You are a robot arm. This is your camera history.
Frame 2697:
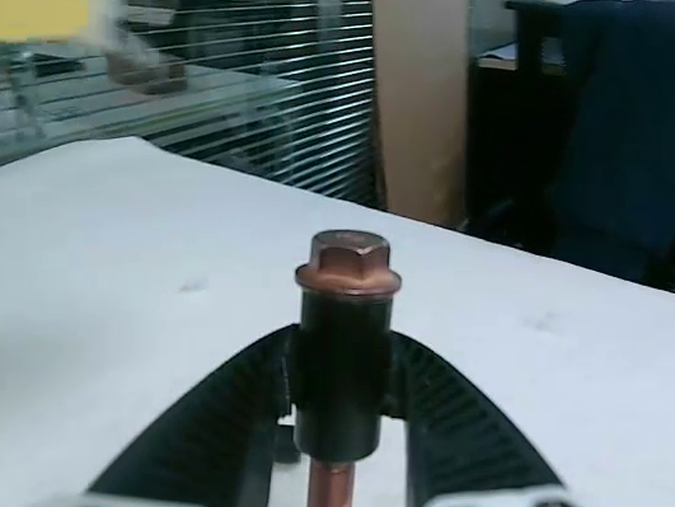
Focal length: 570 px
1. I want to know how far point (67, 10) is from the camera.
Close to 0.12m.
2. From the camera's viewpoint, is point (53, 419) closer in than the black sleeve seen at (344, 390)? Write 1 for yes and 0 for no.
0
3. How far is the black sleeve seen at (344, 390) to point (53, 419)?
Close to 0.24m.
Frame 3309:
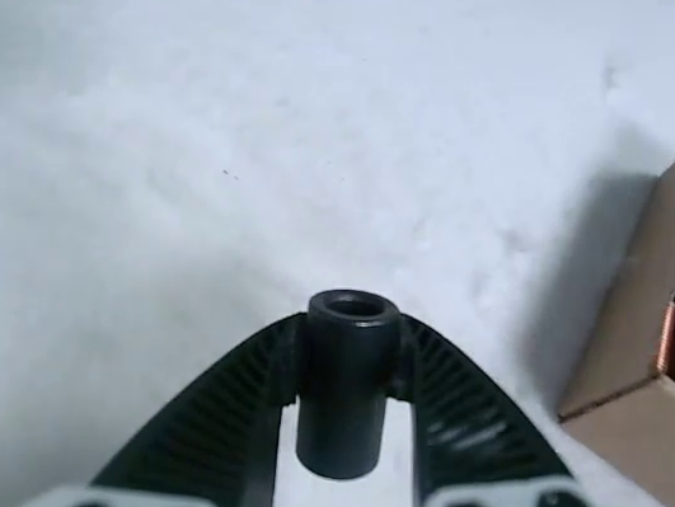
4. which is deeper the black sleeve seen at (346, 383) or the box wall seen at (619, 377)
The box wall is more distant.
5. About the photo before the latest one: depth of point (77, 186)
Looks like 0.61m.
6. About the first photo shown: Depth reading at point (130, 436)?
Maybe 0.29m.
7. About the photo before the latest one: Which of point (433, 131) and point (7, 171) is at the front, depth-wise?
Going with point (7, 171).
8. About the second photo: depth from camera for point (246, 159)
It's about 0.23m away.
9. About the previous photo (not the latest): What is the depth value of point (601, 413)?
Around 0.30m.
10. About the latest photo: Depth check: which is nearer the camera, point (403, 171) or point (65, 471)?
Point (65, 471) is in front.
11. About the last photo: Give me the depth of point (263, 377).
Maybe 0.11m.
